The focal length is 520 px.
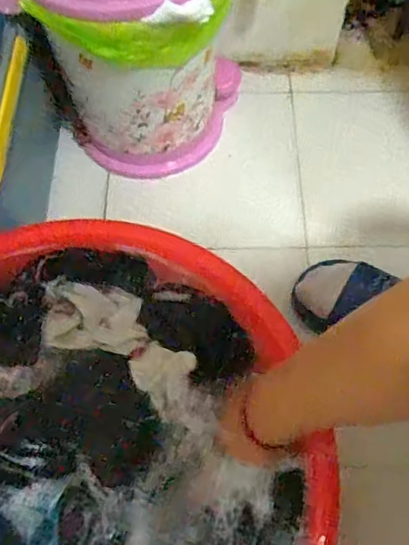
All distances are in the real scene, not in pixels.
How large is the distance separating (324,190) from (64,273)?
1.433 feet

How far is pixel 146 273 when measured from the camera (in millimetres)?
588

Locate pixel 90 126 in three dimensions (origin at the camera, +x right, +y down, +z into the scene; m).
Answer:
(-0.169, -0.218, 0.780)

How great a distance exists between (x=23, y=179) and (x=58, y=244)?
311 mm

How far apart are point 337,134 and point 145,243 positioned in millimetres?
429

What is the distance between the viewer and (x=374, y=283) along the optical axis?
677 mm

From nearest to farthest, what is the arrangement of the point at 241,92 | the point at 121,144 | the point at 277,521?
the point at 277,521 < the point at 121,144 < the point at 241,92

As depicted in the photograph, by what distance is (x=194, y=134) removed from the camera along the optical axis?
2.640 feet

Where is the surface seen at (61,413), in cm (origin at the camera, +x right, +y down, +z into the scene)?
(-13.9, 13.8, 52.0)

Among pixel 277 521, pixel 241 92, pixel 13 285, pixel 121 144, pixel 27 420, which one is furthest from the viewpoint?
pixel 241 92

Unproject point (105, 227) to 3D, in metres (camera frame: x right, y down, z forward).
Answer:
(-0.113, -0.052, 0.601)

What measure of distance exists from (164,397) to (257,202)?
1.493ft

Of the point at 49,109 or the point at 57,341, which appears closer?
the point at 57,341

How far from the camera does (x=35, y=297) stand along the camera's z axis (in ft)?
1.899

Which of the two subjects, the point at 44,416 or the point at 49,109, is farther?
the point at 49,109

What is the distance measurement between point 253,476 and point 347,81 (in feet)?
2.257

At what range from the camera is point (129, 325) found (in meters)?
0.557

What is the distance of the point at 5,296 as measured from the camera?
576 millimetres

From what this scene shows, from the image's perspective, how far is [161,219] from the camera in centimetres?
92.4

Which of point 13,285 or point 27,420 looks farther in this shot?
point 13,285

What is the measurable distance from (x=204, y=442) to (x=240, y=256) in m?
0.339

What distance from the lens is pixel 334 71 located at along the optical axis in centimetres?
90.2

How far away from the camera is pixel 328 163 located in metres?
0.834
